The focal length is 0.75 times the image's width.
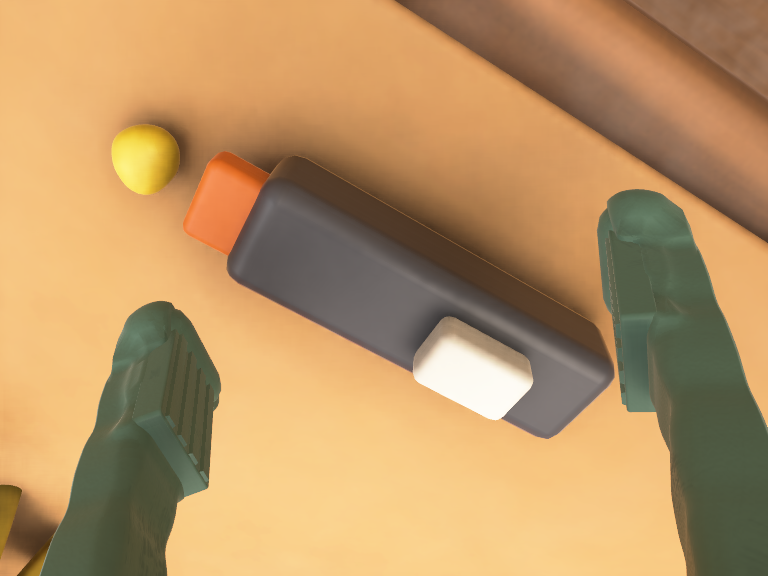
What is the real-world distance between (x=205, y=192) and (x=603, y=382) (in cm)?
11.7

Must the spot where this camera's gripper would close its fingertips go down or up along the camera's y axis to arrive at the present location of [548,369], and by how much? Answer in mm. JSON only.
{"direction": "down", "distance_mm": 19}

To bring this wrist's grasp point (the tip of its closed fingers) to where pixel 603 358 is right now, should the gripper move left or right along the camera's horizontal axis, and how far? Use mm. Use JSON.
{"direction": "right", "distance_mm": 58}

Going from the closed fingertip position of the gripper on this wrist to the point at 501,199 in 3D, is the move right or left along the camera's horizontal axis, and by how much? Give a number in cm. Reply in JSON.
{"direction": "right", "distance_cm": 3.1}

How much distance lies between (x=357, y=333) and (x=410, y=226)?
33mm

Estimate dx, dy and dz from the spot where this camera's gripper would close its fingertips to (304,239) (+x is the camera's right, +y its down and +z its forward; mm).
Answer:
(-22, -15, 8)

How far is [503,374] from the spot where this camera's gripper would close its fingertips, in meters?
0.035

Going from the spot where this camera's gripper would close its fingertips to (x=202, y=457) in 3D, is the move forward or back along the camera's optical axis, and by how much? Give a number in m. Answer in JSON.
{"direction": "back", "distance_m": 0.019}

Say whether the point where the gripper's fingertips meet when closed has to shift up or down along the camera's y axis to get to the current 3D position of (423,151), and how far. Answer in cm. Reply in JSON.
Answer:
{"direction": "up", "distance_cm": 4.1}

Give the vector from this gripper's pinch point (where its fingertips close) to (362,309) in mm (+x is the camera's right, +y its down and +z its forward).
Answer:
(-8, 2, 17)

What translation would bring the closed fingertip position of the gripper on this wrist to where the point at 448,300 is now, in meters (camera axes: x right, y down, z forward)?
(0.015, 0.000, 0.014)

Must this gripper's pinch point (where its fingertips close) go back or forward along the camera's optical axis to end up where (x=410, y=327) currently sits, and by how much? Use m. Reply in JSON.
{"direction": "forward", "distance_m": 0.019}

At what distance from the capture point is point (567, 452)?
210 mm

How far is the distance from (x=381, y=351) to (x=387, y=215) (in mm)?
37

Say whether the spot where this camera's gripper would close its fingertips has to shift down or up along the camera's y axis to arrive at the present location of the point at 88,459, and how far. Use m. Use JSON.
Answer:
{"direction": "down", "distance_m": 0.026}

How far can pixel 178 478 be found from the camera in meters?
0.112

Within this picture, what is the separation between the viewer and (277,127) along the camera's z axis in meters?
0.159

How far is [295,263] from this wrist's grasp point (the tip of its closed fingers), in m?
0.029

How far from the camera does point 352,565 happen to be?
255 mm

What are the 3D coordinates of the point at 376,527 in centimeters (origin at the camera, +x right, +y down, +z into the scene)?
(-0.3, 10.0, 24.1)
